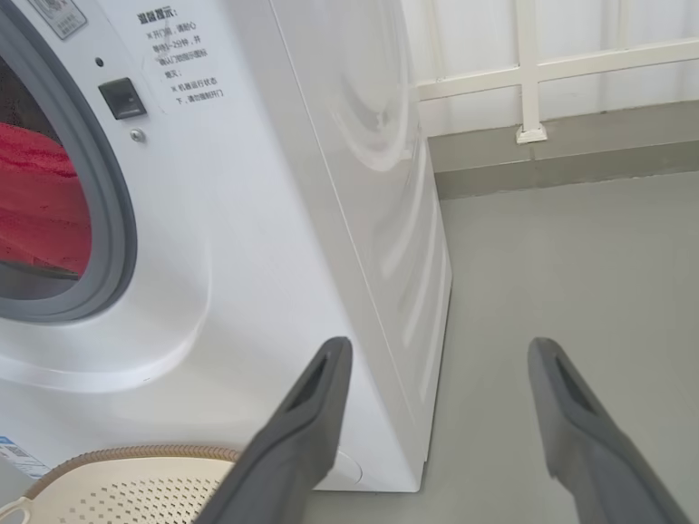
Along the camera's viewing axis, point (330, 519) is 48.8 cm out.
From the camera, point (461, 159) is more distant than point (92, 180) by 65.7 cm.
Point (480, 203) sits 93.9 cm from the camera.
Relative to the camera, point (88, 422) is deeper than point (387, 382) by 13.1 cm.
